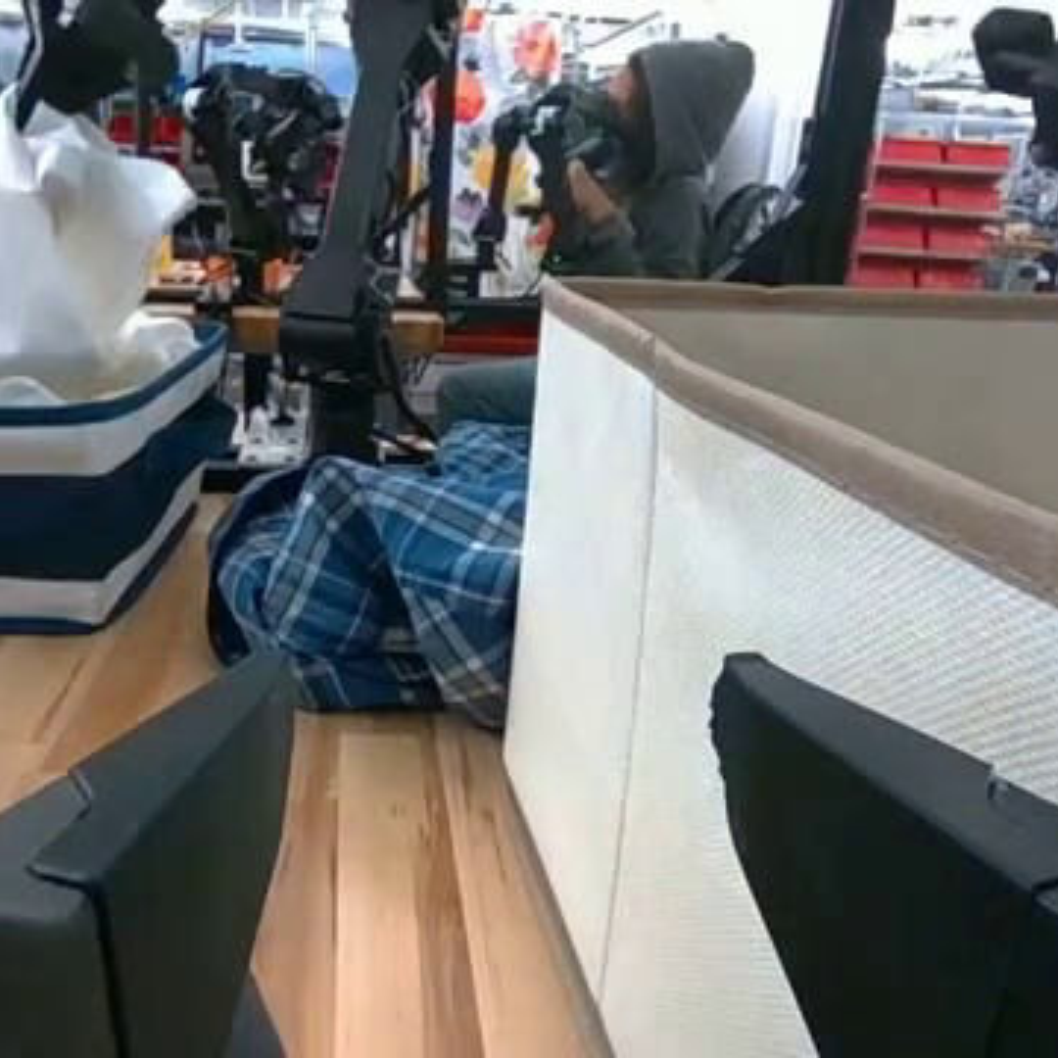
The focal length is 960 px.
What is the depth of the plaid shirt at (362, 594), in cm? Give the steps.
Real size ~ 11.2 cm
Opposite edges: (352, 709), (373, 469)
Size in the image = sqrt((373 - 352)**2 + (709 - 469)**2) = 241 px
Depth = focal length * real size / size in the image = 960 * 11.2 / 241 = 44.6 cm
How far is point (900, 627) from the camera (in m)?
0.140
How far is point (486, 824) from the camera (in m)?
0.373
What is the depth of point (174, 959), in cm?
7.0
